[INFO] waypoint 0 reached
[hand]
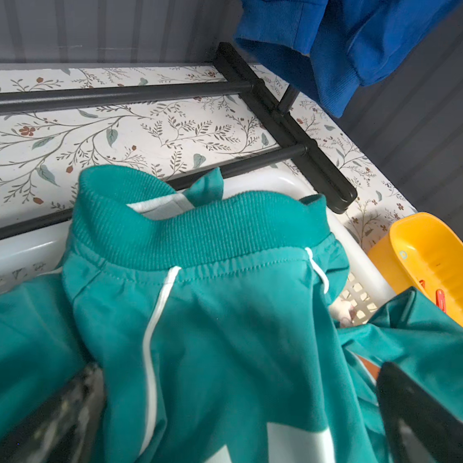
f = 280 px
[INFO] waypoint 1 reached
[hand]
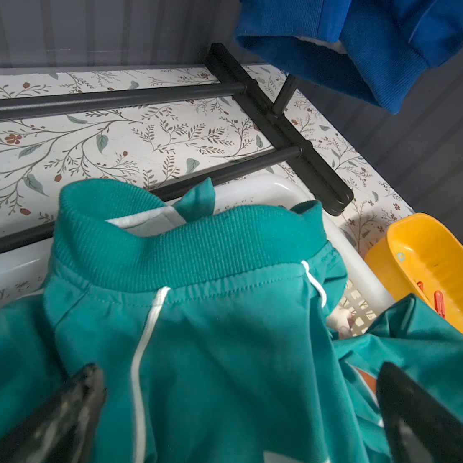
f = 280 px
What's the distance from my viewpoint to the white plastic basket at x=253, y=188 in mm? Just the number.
270

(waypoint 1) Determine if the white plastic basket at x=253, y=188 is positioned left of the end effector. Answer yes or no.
no

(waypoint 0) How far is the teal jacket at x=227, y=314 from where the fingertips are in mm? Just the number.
41

